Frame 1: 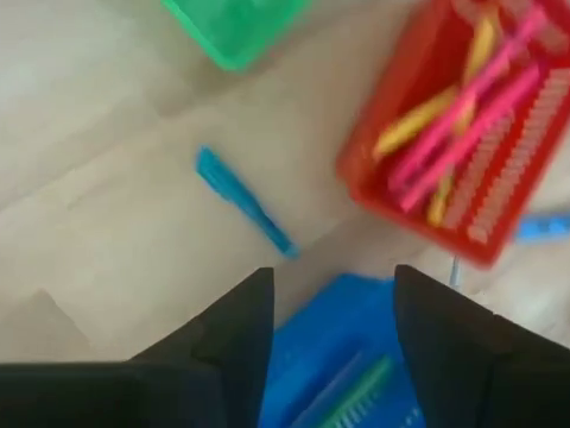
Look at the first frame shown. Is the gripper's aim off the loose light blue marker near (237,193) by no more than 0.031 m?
No
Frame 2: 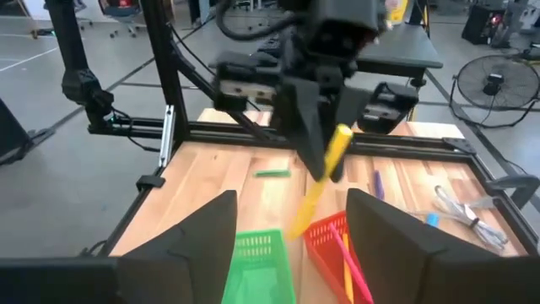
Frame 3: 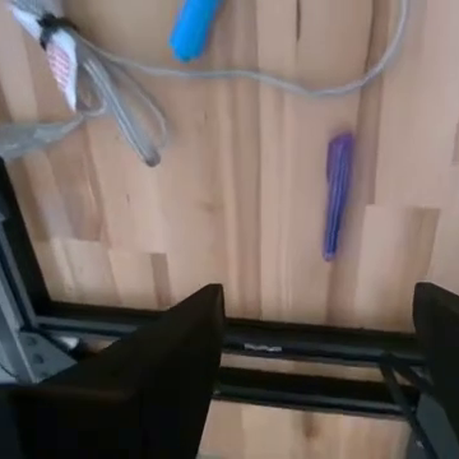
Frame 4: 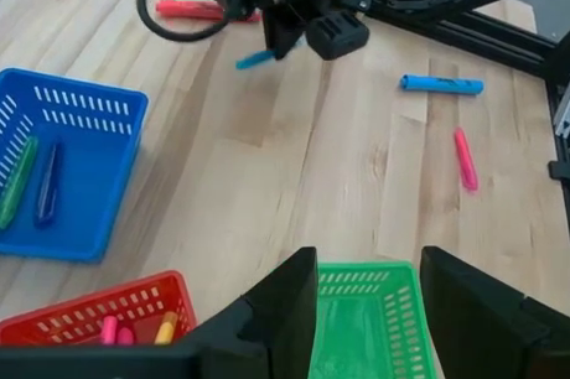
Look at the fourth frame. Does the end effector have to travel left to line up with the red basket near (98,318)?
Yes
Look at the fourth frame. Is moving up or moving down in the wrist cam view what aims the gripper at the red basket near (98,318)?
Down
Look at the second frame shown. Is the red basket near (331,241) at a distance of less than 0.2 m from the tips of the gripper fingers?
No
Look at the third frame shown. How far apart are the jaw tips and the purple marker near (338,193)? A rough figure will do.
About 0.15 m
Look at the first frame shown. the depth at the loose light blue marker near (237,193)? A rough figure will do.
About 0.23 m
